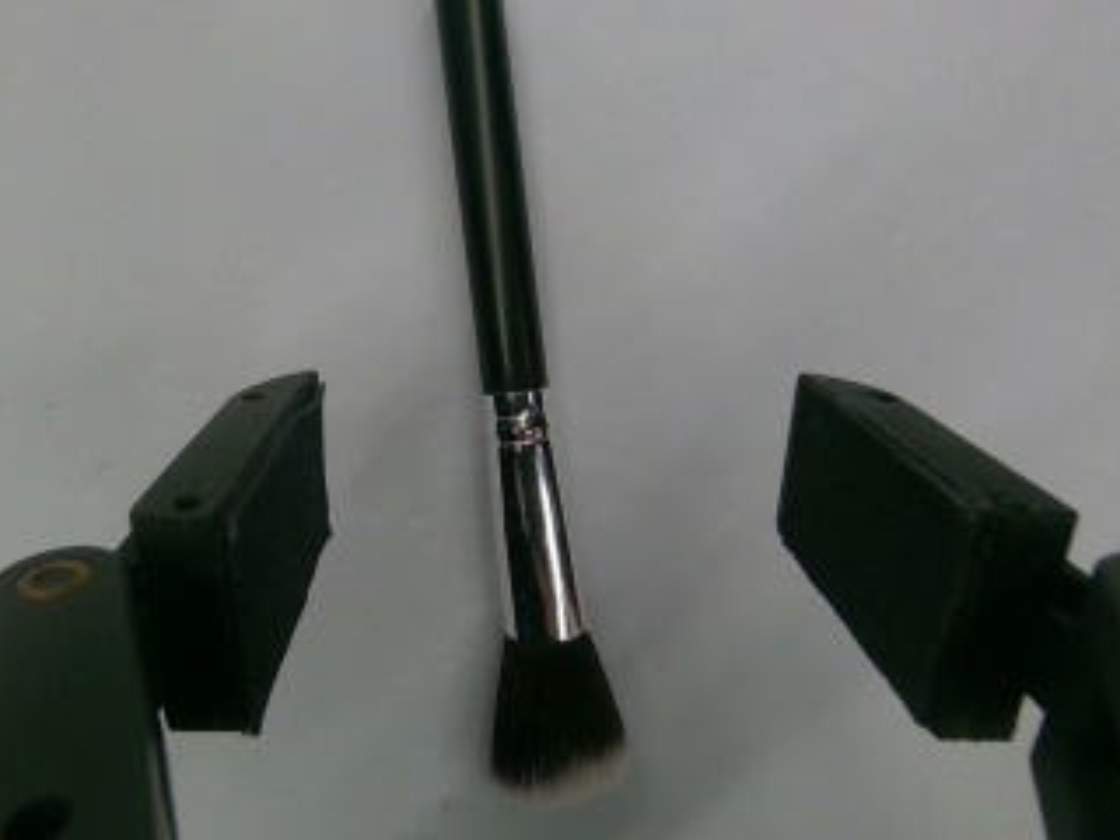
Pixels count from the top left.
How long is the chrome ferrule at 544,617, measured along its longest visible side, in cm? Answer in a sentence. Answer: Judging from the image, the chrome ferrule at 544,617 is about 4.6 cm long.
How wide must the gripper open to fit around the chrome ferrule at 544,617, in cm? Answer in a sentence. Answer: The chrome ferrule at 544,617 has a width of 1.1 cm.
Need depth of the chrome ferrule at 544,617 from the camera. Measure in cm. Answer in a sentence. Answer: Measured from the camera, the chrome ferrule at 544,617 is 14.1 cm away.
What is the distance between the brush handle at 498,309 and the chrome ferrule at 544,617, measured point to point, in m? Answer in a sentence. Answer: The estimated distance from the chrome ferrule at 544,617 to the brush handle at 498,309 is 0.057 m.
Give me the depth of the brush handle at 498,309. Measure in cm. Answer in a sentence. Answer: From the viewpoint of this photo, the brush handle at 498,309 is 13.5 cm away.
